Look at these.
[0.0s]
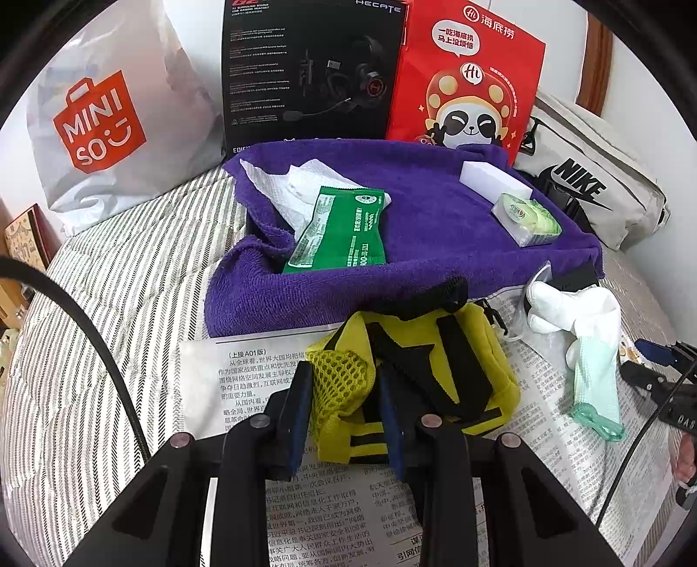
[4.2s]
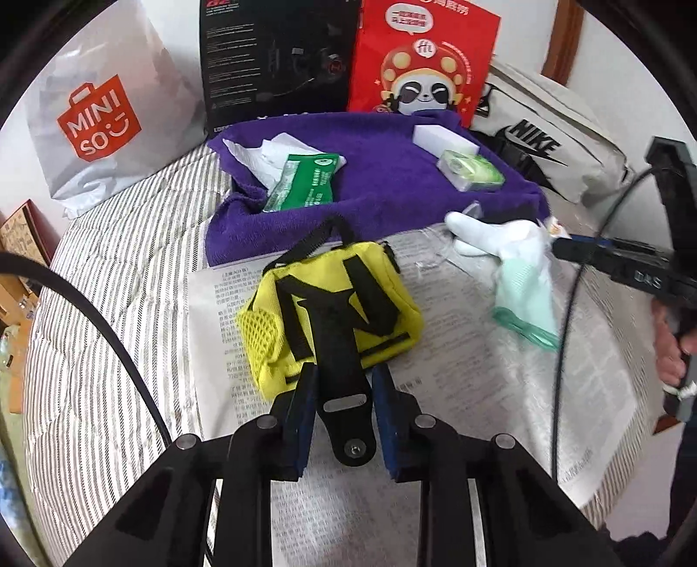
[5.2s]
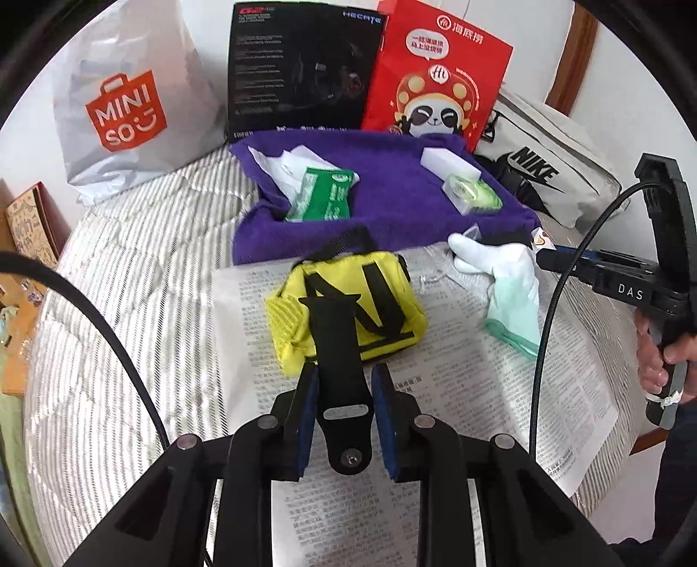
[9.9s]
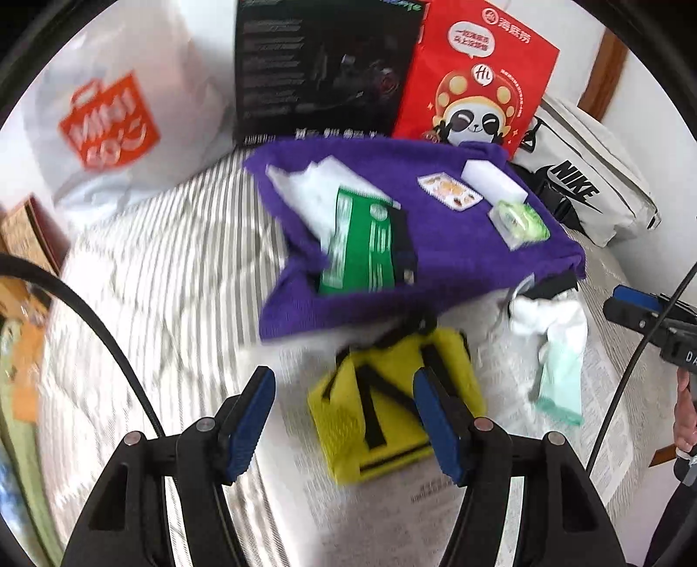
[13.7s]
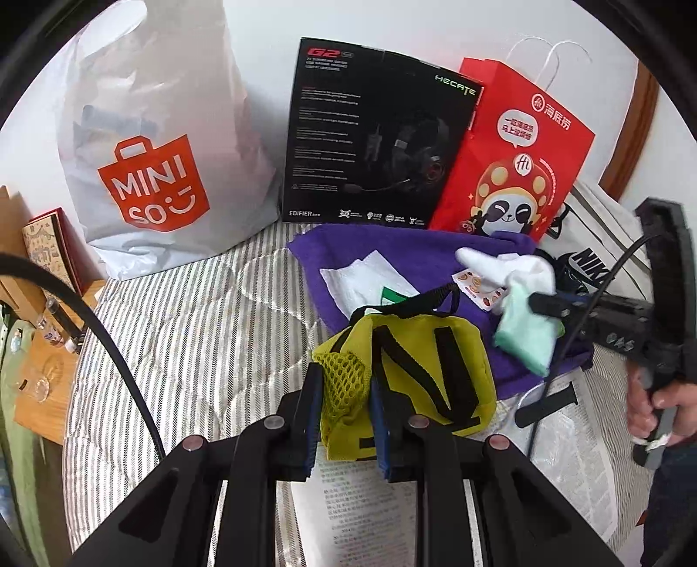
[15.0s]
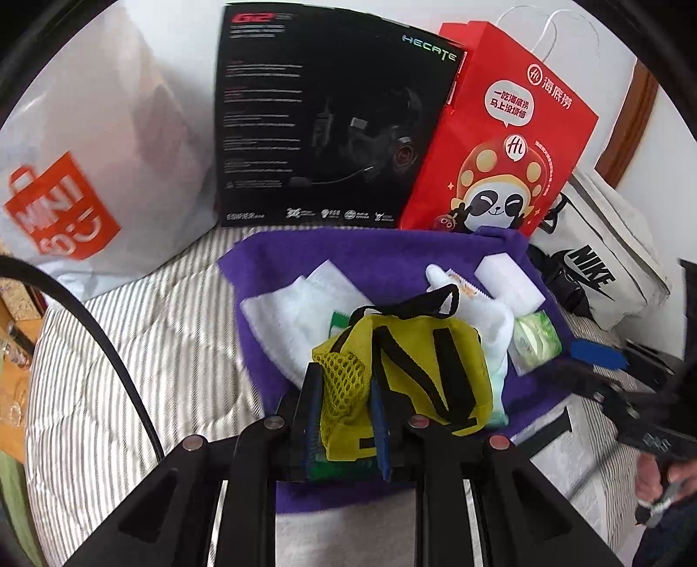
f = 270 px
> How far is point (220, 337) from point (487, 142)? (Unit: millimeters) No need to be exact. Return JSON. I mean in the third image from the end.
{"answer_mm": 410}
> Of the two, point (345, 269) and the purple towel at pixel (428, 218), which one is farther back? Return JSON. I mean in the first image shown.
{"answer": "purple towel at pixel (428, 218)"}
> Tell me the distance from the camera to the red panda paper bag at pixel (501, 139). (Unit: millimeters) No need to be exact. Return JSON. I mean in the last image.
{"answer_mm": 214}
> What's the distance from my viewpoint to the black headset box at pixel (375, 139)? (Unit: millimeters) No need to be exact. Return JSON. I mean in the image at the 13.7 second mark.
{"answer_mm": 257}
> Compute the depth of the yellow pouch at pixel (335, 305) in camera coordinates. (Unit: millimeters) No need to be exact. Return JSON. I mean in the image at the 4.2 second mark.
{"answer_mm": 133}
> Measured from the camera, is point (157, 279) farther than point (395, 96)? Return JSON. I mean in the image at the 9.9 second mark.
{"answer": false}
